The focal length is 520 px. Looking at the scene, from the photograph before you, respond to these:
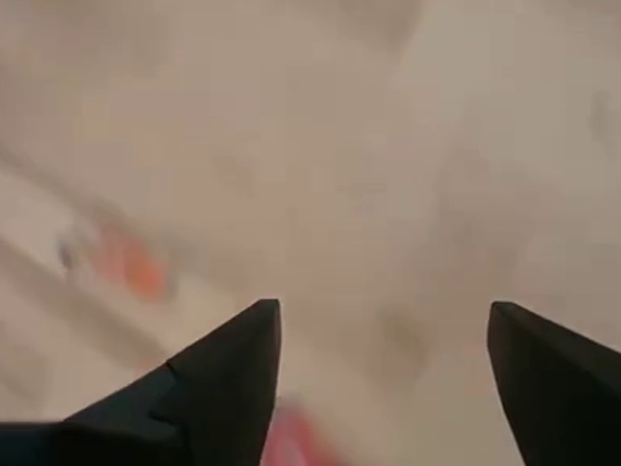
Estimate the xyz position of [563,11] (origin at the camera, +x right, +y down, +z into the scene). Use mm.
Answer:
(111, -97, 217)

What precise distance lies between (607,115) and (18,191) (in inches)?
12.40

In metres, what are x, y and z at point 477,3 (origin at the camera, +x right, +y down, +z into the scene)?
(0.076, -0.104, 0.229)

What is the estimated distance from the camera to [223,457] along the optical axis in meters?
0.070

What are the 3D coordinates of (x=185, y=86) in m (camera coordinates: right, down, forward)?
(-0.066, -0.078, 0.276)

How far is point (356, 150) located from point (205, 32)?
0.343 feet

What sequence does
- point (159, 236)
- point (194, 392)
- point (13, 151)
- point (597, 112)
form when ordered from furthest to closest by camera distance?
point (13, 151)
point (159, 236)
point (597, 112)
point (194, 392)

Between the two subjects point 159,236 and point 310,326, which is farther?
point 159,236

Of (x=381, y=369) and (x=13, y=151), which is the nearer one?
(x=381, y=369)

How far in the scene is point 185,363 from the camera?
2.96 inches

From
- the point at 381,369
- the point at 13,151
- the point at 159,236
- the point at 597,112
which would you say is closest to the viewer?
the point at 597,112

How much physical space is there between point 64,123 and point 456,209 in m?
0.224

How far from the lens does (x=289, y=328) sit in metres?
0.257

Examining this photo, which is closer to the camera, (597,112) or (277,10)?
(597,112)

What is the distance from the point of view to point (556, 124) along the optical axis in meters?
0.218

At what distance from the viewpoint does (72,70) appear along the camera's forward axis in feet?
0.978

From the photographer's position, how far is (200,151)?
273mm

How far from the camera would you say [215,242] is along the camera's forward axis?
270mm

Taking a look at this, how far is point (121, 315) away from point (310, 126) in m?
0.146

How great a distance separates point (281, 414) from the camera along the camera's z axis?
0.257m

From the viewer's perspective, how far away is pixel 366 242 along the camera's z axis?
0.245 m

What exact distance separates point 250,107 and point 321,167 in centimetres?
5.0

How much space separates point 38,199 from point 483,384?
0.861 feet
